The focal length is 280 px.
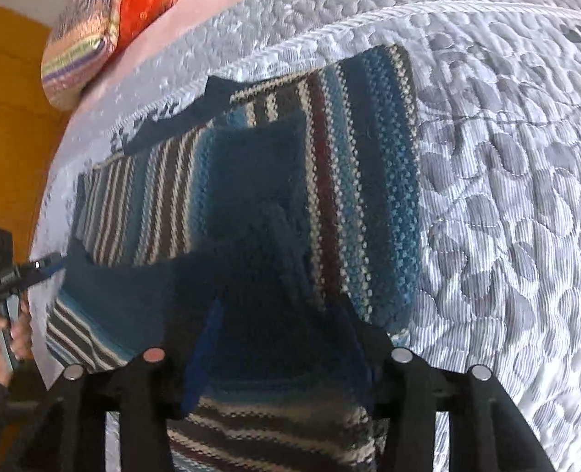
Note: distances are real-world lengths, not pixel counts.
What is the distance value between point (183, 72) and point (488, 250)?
0.39 m

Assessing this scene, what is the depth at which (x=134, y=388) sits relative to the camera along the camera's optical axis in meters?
0.06

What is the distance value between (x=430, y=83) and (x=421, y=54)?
0.099ft

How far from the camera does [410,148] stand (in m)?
0.13

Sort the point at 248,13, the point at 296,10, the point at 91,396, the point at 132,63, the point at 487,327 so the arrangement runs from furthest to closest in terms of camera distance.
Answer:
the point at 132,63
the point at 248,13
the point at 296,10
the point at 487,327
the point at 91,396

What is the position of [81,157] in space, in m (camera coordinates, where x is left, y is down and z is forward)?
(0.480, -0.182, 0.499)

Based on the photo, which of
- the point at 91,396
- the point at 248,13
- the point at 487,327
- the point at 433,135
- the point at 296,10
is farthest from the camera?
the point at 248,13

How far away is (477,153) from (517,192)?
3.2 centimetres

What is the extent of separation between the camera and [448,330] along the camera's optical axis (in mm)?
121

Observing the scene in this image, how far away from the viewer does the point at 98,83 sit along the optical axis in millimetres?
607

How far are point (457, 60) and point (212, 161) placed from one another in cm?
19.5

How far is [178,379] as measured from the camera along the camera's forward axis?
0.07 m

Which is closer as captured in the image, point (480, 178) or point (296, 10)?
point (480, 178)

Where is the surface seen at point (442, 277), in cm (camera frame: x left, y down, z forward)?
(-7.7, 2.1, 12.7)

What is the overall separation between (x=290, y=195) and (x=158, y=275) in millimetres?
134

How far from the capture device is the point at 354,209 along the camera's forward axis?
5.41 inches

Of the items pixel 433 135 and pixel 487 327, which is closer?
pixel 487 327

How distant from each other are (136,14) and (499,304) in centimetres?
83.5

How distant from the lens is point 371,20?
0.18m

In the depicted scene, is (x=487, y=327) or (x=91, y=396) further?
(x=487, y=327)

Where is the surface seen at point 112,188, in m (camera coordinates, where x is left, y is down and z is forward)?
(0.223, -0.059, 0.301)

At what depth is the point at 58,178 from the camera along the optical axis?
0.60 metres

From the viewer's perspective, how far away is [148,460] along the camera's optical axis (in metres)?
0.04
